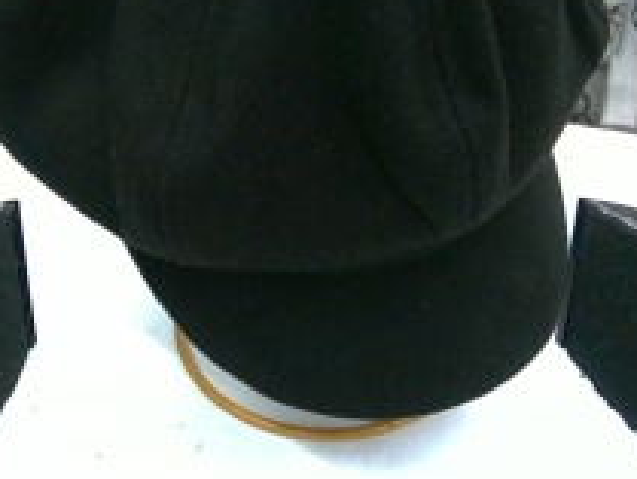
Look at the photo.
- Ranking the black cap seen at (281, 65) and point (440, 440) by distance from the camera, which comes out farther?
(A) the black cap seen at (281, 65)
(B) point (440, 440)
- B
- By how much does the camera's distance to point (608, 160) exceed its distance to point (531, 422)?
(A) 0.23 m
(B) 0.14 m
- B
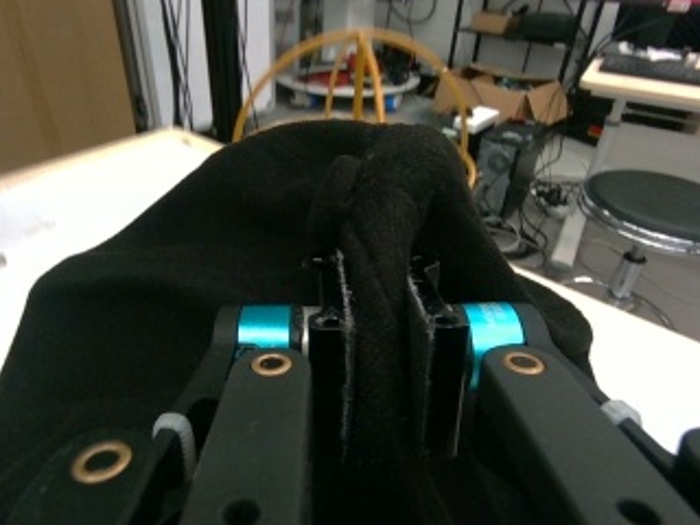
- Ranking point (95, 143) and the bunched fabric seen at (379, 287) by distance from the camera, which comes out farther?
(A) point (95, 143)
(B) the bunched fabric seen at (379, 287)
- A
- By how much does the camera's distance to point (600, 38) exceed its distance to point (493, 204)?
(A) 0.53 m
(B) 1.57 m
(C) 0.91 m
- C
